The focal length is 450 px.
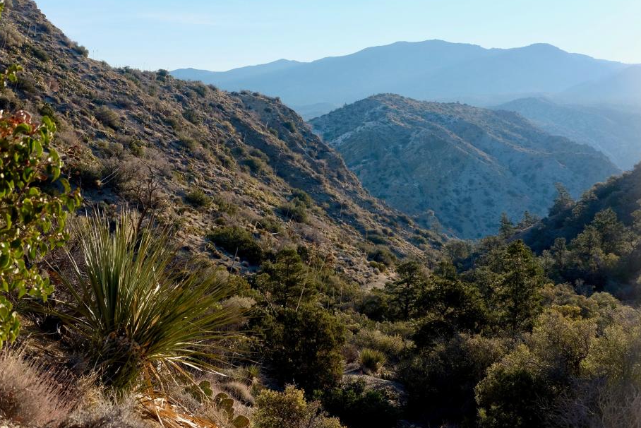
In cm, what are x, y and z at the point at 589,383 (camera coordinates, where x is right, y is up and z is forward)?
(447, -280, 743)

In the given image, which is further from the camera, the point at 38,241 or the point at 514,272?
the point at 514,272

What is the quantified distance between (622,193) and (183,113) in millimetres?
50782

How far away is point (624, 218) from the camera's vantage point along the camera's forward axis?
1851 inches

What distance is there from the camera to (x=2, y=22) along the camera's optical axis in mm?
35441

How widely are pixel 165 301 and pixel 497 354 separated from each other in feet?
39.6

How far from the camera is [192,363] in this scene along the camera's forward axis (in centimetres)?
460

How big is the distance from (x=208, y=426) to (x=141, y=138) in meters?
33.3

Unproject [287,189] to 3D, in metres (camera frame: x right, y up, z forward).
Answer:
(-3.43, 2.54, 46.62)

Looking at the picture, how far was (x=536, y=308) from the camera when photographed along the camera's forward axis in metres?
17.8

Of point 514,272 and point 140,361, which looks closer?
point 140,361

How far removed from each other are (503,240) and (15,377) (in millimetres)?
53951

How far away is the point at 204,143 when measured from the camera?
136 feet

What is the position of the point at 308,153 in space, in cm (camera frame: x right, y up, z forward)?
(-162, 834, 6181)

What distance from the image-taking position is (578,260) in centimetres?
3634

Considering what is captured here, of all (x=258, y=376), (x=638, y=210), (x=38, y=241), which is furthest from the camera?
(x=638, y=210)

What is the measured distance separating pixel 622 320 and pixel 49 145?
10.2 m

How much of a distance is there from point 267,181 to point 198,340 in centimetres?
4138

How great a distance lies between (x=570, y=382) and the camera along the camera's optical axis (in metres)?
8.47

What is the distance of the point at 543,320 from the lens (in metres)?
10.9

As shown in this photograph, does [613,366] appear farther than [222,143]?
No

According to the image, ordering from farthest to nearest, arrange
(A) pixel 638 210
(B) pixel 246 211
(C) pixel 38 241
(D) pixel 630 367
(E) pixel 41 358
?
(A) pixel 638 210 → (B) pixel 246 211 → (D) pixel 630 367 → (E) pixel 41 358 → (C) pixel 38 241

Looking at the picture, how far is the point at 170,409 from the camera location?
3946 millimetres
